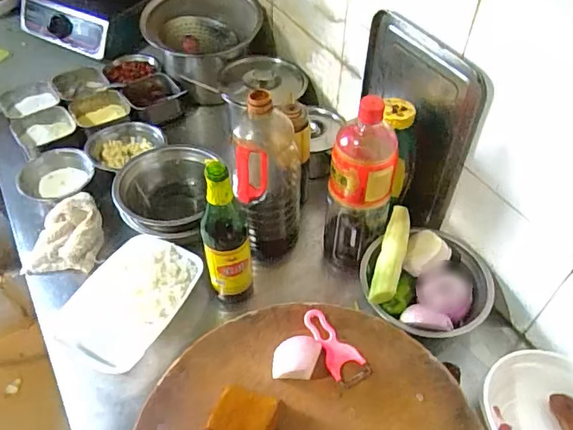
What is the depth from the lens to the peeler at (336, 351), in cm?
60.3
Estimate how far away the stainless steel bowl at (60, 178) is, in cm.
90.0
